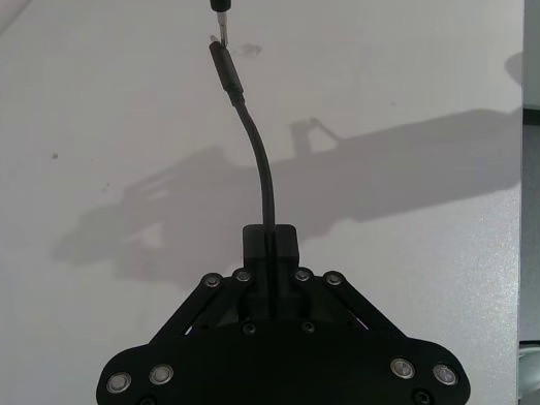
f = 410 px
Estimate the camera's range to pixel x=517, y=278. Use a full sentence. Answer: Pixel x=517, y=278 appears at a camera distance of 8.8 in.
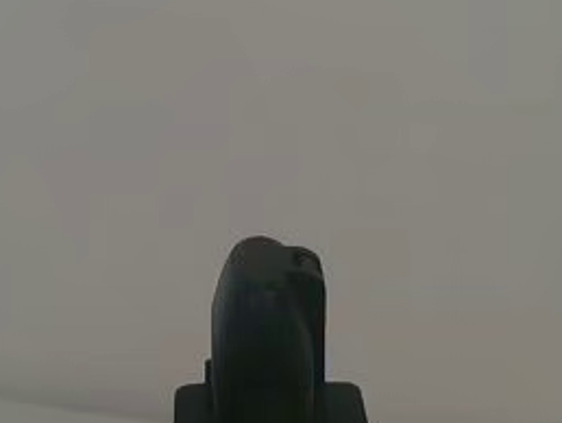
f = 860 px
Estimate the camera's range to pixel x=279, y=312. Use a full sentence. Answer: Pixel x=279, y=312 appears at a camera distance of 6.0 in.
